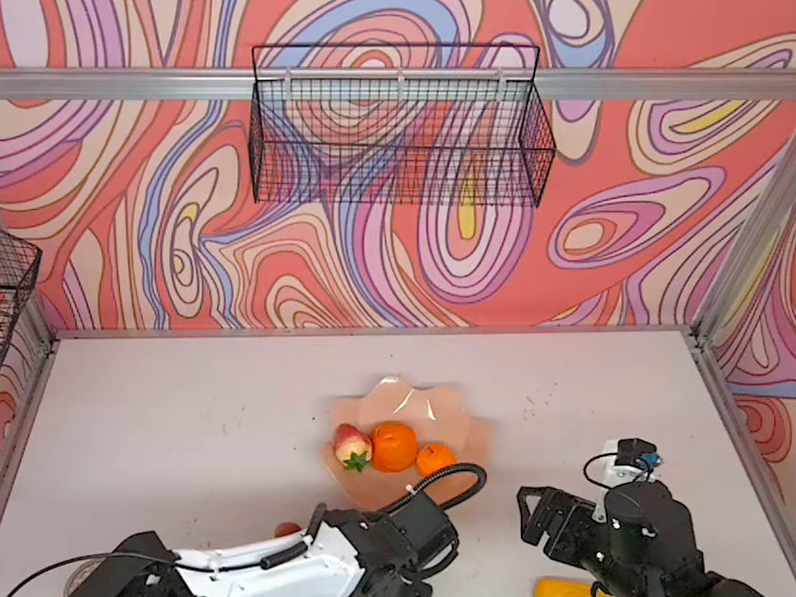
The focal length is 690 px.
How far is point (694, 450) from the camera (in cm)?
109.0
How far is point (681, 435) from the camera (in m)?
1.091
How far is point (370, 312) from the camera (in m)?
1.261
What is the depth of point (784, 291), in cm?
106.8
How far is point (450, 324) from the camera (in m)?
1.279
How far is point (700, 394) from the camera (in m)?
1.164
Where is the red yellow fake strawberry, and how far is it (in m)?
(351, 447), 0.987 m
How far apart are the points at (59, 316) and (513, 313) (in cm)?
82.3
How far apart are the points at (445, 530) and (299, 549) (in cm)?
20.2
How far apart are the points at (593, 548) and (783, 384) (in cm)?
60.1
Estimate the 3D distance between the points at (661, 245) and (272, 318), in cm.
67.8
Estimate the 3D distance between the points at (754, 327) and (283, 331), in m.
0.804
